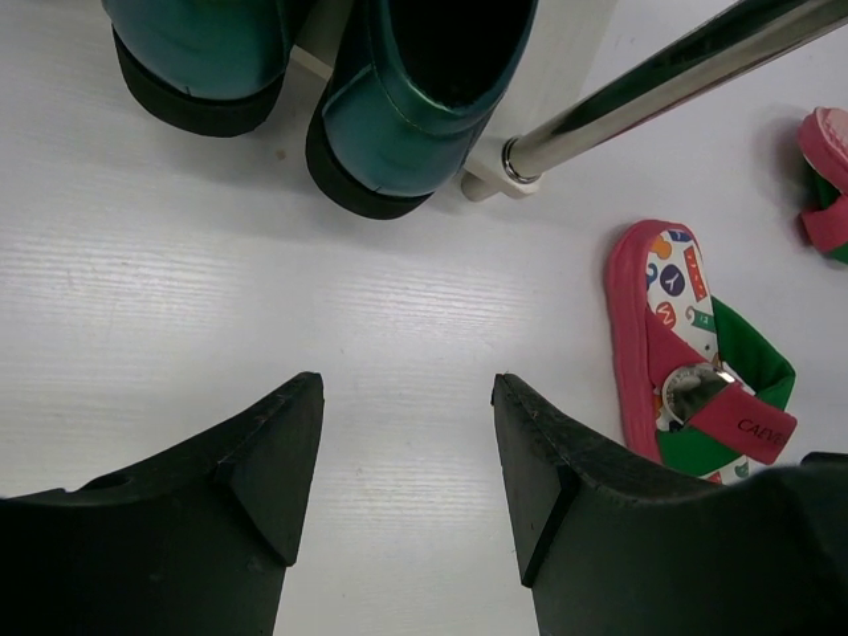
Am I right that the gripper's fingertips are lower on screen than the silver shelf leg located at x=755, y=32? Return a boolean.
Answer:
True.
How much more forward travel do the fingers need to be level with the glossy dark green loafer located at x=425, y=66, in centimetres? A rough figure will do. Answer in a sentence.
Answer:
Counting only the direction the gripper points, the glossy dark green loafer located at x=425, y=66 is ahead of the jaw tips by 12 centimetres.
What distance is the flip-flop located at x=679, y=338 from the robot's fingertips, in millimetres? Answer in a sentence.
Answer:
Right now, the flip-flop located at x=679, y=338 is 317 millimetres from the gripper tips.
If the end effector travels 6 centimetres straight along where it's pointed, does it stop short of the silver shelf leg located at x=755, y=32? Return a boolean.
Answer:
True
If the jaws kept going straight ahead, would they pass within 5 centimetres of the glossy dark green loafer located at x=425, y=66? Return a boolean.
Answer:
True
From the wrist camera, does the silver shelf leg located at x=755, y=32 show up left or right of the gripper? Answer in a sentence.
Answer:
Relative to the end effector, the silver shelf leg located at x=755, y=32 falls on the right.
